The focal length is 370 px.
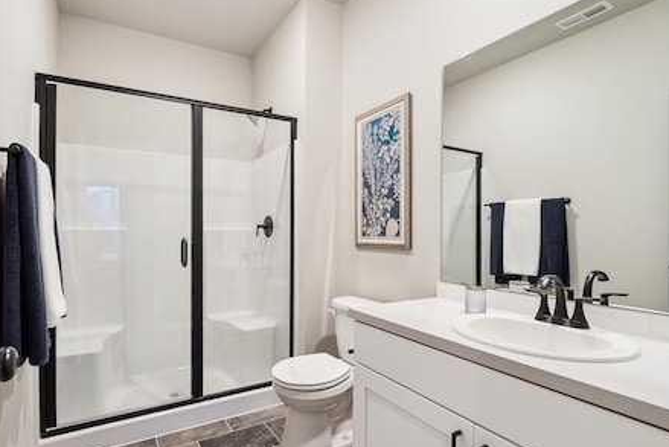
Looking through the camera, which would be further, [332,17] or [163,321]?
[332,17]

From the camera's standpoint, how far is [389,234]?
2141 mm

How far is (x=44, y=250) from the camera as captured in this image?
129 cm

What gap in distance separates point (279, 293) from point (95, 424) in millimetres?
1266

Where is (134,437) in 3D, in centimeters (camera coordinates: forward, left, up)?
(184, 109, -116)

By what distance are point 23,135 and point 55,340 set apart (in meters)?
1.01

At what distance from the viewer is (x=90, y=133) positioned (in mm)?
1943

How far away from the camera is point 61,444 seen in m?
1.65

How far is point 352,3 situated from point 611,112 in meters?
1.77

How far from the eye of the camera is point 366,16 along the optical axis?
238 cm

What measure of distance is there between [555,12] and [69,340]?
2635 millimetres

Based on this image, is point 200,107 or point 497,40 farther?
point 200,107

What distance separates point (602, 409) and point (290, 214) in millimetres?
1974

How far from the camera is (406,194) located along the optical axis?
2.03 m

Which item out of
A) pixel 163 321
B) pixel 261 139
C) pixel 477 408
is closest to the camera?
pixel 477 408

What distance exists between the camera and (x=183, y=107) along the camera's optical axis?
220 cm

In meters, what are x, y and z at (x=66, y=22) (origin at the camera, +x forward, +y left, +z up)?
(2.51, 1.91, 1.41)

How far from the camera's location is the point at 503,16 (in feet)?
5.39

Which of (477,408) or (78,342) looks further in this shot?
(78,342)

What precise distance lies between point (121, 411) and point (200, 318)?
0.65m

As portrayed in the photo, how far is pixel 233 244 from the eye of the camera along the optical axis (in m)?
2.38

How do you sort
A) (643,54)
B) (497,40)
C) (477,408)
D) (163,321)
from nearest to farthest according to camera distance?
(477,408) < (643,54) < (497,40) < (163,321)

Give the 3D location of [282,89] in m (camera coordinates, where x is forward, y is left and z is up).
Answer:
(2.73, 0.40, 0.97)
